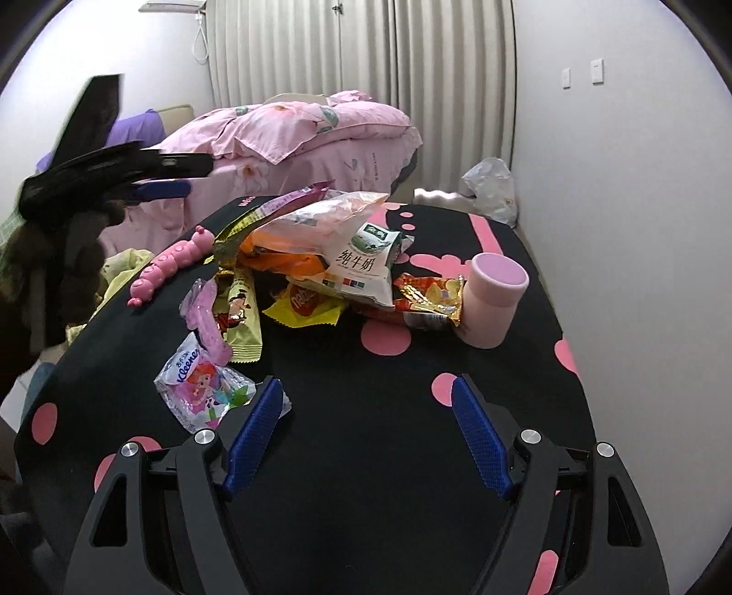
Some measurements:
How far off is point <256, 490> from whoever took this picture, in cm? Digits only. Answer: 13.1
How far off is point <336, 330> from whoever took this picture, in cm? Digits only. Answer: 23.6
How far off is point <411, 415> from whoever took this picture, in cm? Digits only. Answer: 17.7
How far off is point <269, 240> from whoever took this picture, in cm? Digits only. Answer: 17.9
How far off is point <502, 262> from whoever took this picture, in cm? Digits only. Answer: 20.8
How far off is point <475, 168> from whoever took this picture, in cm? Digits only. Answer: 159.4
